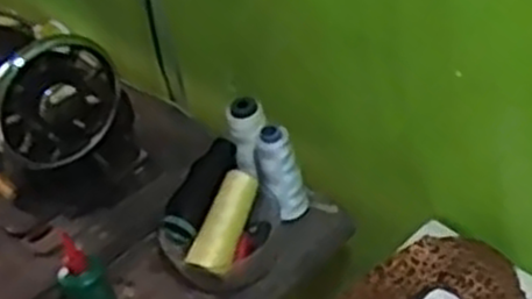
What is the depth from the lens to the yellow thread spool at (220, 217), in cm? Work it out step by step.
Opposite edges: (252, 175), (204, 270)
Physical size across the line of sight ≈ 10.9 cm
Size in pixels = √((252 − 204)² + (270 − 175)²) = 106 px
Focal length ≈ 890 px
Distance from the camera = focal length × physical size / size in pixels = 890 × 10.9 / 106 = 91.5 cm
